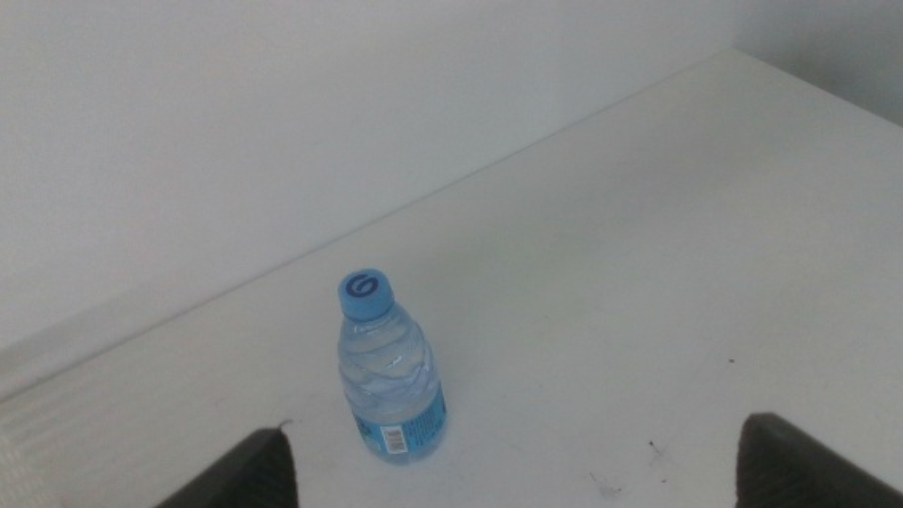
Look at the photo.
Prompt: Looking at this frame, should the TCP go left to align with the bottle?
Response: Yes

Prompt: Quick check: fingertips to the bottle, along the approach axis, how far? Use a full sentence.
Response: Along the gripper's pointing direction, the bottle lies ahead of the fingertips by 315 millimeters.

